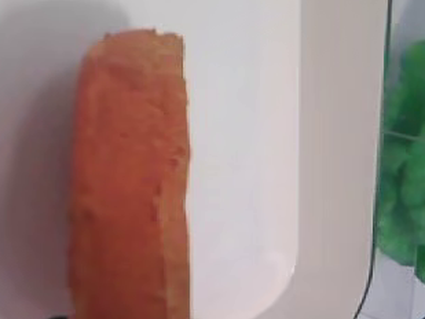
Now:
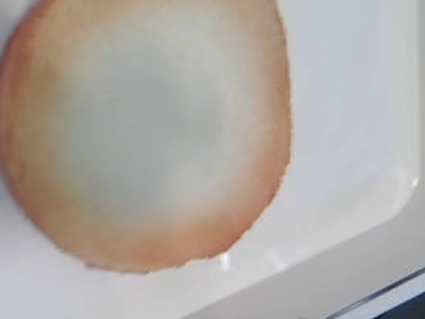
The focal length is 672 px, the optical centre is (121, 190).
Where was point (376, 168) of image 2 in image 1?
[254, 254]
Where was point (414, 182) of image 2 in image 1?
[292, 268]
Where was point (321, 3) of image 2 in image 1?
[196, 80]
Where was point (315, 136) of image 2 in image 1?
[191, 228]
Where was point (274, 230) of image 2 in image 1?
out of view
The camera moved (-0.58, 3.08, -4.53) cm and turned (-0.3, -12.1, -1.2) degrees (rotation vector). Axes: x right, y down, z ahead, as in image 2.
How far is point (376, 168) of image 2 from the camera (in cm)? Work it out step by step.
Match in image 1: (254, 254)
Lens distortion: small
With the camera's turn undone = (254, 254) rotated by (0.3, 12.1, 1.2) degrees = (409, 259)
Shift in y = 259 - 168 = 91 px
Pixels from centre = 259 - 190 = 69 px
Depth = (focal length * move down - pixels from centre * move ahead) / shift = (672 * 3.08 - 69 * (-4.53)) / 91 = (2069.76 - (-312.57)) / 91 = 2382.33 / 91 = 26.2 cm
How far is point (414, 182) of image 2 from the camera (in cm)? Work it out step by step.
Match in image 1: (292, 268)
Lens distortion: small
With the camera's turn undone = (292, 268) rotated by (0.3, 12.1, 1.2) degrees = (452, 276)
Shift in y = 276 - 182 = 94 px
Pixels from centre = 276 - 190 = 86 px
Depth = (focal length * move down - pixels from centre * move ahead) / shift = (672 * 3.08 - 86 * (-4.53)) / 94 = (2069.76 - (-389.58)) / 94 = 2459.34 / 94 = 26.2 cm
